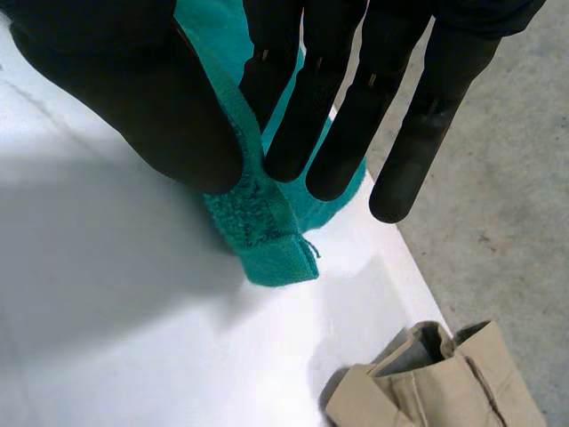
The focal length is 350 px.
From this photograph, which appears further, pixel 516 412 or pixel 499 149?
pixel 499 149

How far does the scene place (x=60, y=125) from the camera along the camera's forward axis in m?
0.143

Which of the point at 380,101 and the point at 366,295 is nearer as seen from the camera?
the point at 380,101

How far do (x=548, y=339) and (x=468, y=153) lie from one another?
280mm

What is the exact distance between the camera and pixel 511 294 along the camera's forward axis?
49.7cm

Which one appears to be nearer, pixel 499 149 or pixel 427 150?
pixel 427 150

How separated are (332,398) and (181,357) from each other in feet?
0.292

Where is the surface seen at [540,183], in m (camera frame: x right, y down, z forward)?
(0.349, -0.036, 0.468)

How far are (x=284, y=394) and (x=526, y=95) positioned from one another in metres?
0.511

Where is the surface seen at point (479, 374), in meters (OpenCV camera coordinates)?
(0.121, 0.100, 0.211)

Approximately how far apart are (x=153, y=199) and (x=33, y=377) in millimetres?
84

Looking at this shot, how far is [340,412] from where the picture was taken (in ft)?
0.586

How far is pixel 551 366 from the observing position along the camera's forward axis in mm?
480

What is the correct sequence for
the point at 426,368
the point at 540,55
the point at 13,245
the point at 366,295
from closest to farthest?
1. the point at 13,245
2. the point at 426,368
3. the point at 366,295
4. the point at 540,55

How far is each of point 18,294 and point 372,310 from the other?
0.843 ft

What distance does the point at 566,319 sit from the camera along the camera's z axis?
18.34 inches

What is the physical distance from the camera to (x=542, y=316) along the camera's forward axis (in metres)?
0.480

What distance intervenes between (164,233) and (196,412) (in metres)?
0.075

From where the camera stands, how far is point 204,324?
0.155m

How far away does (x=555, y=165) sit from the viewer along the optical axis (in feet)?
1.501

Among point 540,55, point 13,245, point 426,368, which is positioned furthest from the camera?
point 540,55

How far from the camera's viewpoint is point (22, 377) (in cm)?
9.8

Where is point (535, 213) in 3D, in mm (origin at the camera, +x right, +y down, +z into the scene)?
(347, 3, 474)
